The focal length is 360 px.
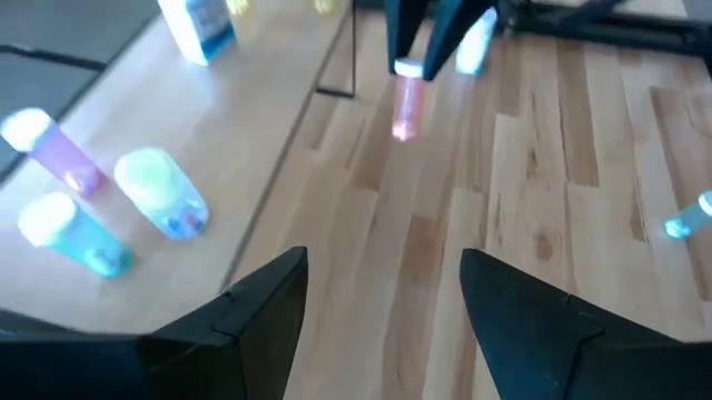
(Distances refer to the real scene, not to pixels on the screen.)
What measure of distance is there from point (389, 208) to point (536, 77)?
331mm

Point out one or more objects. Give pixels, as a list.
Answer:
- white cap (409, 68)

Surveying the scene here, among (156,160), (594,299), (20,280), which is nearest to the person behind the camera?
(156,160)

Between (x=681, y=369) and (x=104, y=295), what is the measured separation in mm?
276

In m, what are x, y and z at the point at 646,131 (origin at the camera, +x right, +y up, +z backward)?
(0.399, 0.099, -0.494)

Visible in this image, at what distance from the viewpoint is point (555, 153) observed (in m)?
0.474

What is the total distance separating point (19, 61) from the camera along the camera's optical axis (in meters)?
1.860

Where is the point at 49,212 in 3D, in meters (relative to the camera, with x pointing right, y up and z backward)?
(-0.163, -0.005, -0.188)

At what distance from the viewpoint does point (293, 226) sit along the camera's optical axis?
16.54 inches

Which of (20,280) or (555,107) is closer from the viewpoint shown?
(20,280)

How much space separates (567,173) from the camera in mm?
457

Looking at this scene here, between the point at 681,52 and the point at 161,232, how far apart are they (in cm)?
77.5

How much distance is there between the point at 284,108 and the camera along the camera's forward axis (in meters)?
0.313

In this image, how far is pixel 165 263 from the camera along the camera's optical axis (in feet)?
0.783

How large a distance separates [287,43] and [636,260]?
0.445m

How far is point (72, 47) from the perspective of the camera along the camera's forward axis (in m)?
1.919

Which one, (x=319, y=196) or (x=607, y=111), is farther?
(x=607, y=111)

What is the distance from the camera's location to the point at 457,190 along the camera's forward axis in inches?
17.51
